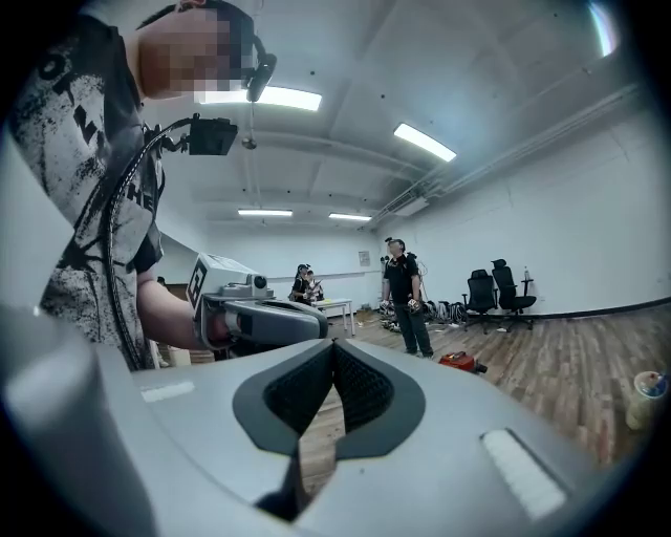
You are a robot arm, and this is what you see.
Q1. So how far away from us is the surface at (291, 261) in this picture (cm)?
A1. 489.4 cm

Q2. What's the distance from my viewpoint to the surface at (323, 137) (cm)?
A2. 236.3 cm

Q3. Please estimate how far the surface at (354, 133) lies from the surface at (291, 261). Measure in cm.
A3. 380.4 cm

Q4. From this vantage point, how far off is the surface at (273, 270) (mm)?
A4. 4665 mm

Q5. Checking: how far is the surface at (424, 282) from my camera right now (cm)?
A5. 407.2 cm

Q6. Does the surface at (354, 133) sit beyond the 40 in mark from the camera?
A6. Yep

